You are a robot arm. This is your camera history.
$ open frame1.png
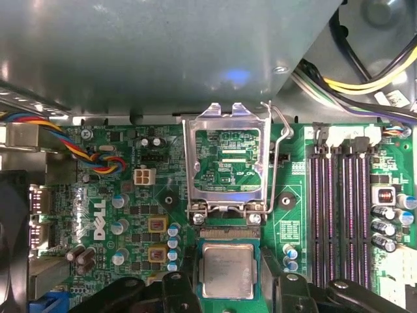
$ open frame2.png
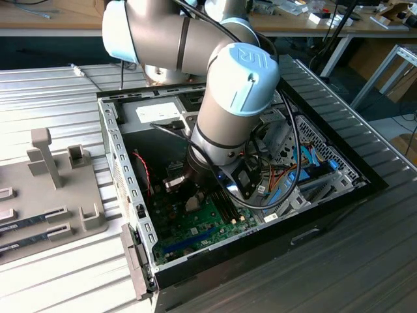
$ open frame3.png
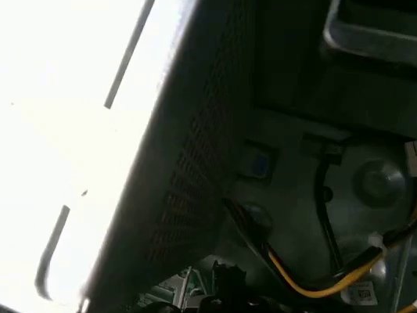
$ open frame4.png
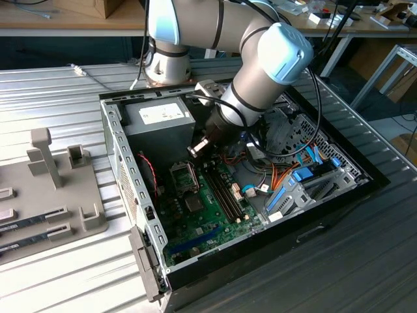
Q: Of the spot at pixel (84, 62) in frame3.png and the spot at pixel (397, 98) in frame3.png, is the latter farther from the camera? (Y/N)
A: Y
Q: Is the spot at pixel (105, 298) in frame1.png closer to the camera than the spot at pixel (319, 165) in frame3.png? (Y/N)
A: Y
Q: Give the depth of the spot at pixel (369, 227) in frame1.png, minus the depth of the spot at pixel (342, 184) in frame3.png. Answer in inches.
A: -1.2
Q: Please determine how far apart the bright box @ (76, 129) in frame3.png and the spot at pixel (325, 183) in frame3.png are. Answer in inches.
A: 6.6
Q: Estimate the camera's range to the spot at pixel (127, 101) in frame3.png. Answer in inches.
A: 1.9
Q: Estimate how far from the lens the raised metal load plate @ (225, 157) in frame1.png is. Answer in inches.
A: 6.5
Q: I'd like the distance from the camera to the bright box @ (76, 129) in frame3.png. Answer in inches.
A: 1.9
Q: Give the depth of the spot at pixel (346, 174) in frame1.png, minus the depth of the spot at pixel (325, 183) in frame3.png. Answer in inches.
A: -1.2
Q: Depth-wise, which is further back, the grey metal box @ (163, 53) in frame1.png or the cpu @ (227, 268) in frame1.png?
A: cpu
